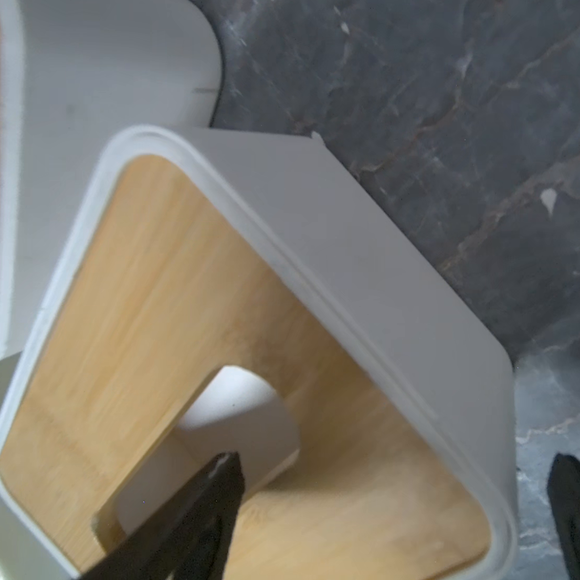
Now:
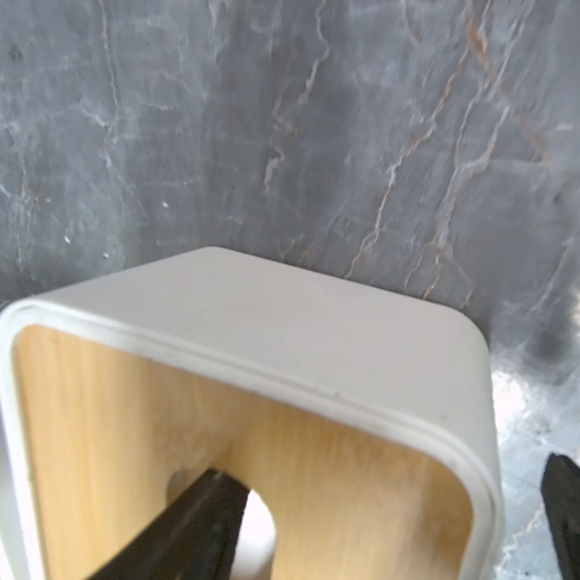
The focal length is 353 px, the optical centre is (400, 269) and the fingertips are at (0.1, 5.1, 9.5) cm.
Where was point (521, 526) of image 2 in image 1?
[544, 425]
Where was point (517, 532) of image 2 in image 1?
[537, 429]
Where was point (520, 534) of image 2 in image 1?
[540, 431]
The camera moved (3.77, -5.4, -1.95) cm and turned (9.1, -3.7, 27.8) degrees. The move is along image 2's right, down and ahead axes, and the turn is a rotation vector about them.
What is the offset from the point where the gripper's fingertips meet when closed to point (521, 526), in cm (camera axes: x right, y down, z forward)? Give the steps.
Match in image 1: (544, 425)
Lens distortion: small
Without the rotation = (544, 425) rotated by (-9.1, 3.7, -27.8) degrees = (659, 398)
Parallax in x = 659 − 521 = 138 px
Pixels from centre = 659 − 400 = 259 px
Depth = (focal length × move right − pixels from centre × move ahead) ÷ parallax = (353 × 3.77 − 259 × (-1.95)) ÷ 138 = (1330.81 − (-505.05)) ÷ 138 = 1835.86 ÷ 138 = 13.3 cm
Right of the camera ≈ 4.6 cm
Down from the camera ≈ 9.0 cm
From the fingertips = (right, down, depth) − fingertips = (4.6, 9.0, 13.3) − (0.1, 5.1, 9.5) = (4.5, 3.9, 3.8) cm
If I closed now, would that point be between the fingertips? no
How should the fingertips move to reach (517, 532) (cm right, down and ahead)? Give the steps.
Match in image 1: (537, 429)
Lens distortion: small
Without the rotation = (537, 429) rotated by (-9.1, 3.7, -27.8) degrees = (655, 406)
Parallax in x = 655 − 517 = 138 px
Pixels from centre = 655 − 400 = 255 px
Depth = (focal length × move right − pixels from centre × move ahead) ÷ parallax = (353 × 3.77 − 255 × (-1.95)) ÷ 138 = (1330.81 − (-497.25)) ÷ 138 = 1828.06 ÷ 138 = 13.2 cm
Right of the camera ≈ 4.4 cm
Down from the camera ≈ 9.2 cm
From the fingertips = (right, down, depth) − fingertips = (4.4, 9.2, 13.2) − (0.1, 5.1, 9.5) = (4.3, 4.1, 3.7) cm
If I closed now, would that point be between the fingertips? no
